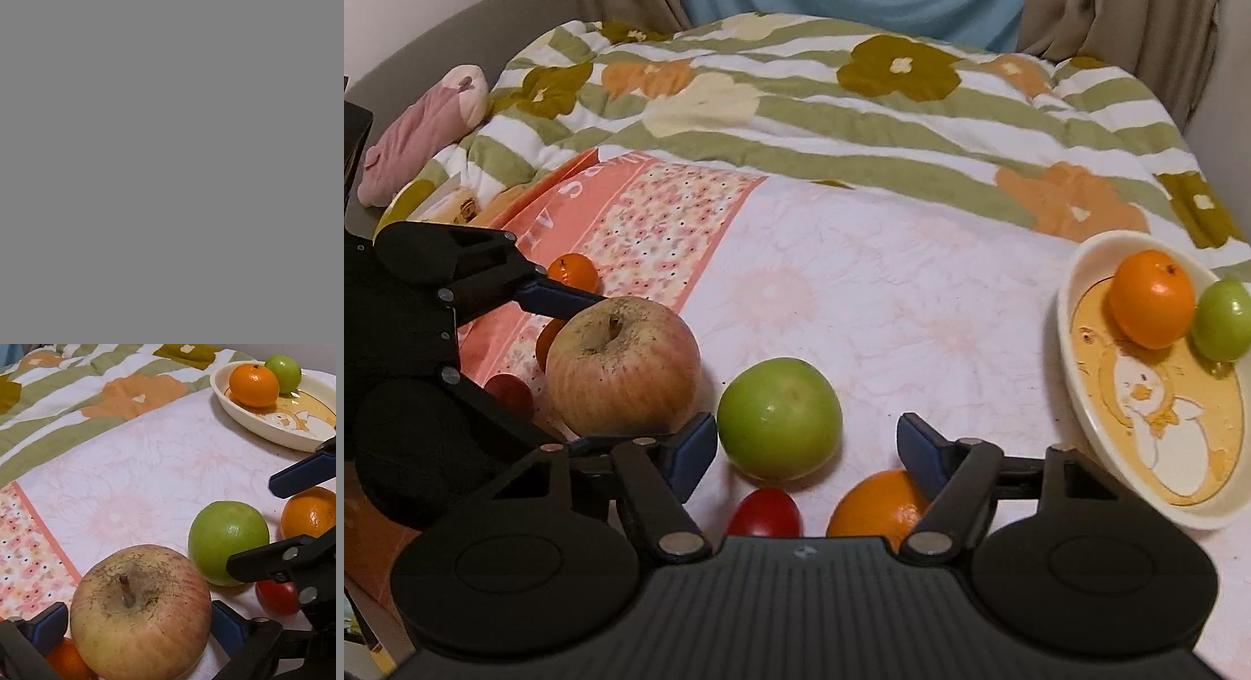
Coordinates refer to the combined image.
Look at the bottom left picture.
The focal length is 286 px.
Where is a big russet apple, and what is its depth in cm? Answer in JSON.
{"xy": [140, 614], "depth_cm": 11.2}
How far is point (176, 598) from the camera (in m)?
0.11
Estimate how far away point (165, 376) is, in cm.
68.6
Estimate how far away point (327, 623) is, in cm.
7.5
